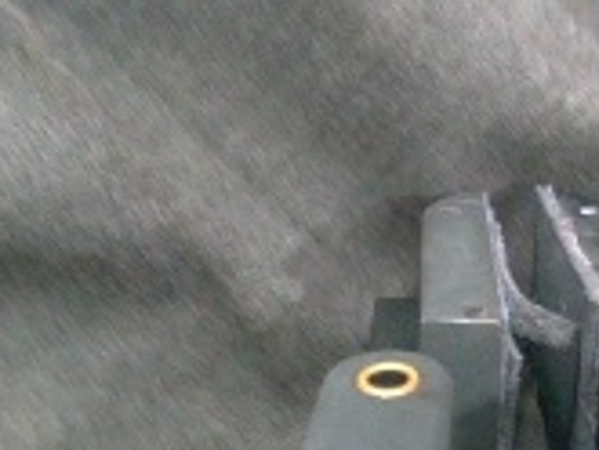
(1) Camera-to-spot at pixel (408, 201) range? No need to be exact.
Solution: The depth is 11 centimetres.
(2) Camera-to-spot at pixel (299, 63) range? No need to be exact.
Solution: The depth is 11 centimetres.
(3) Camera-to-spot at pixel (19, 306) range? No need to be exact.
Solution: The depth is 10 centimetres.
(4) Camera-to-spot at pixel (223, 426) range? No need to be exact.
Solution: The depth is 10 centimetres.
